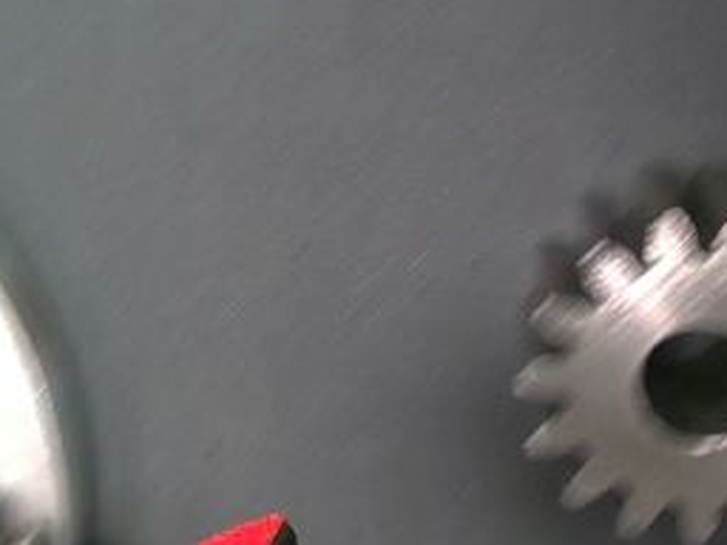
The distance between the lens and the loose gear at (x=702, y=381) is 0.139 metres.
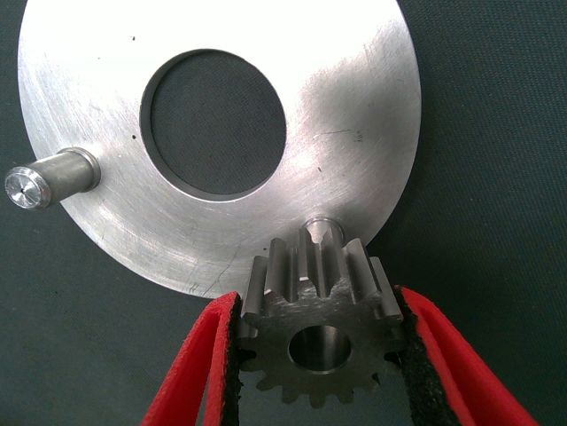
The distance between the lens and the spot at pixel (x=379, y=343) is 0.079 metres.
